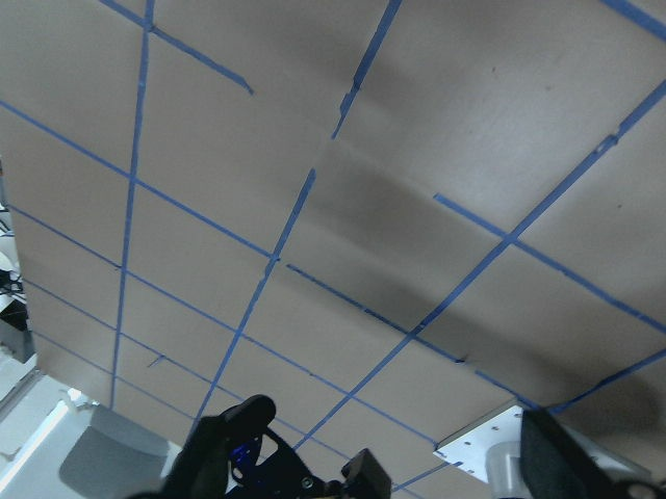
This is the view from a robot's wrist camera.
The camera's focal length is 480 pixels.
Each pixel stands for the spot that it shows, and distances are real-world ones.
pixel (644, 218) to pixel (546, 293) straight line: 146 millimetres.
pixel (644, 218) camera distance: 496 millimetres.
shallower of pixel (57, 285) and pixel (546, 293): Pixel (546, 293).
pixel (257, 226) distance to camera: 697 millimetres.
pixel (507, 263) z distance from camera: 590 millimetres.
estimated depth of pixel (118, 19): 553 millimetres.
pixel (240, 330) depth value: 893 millimetres.
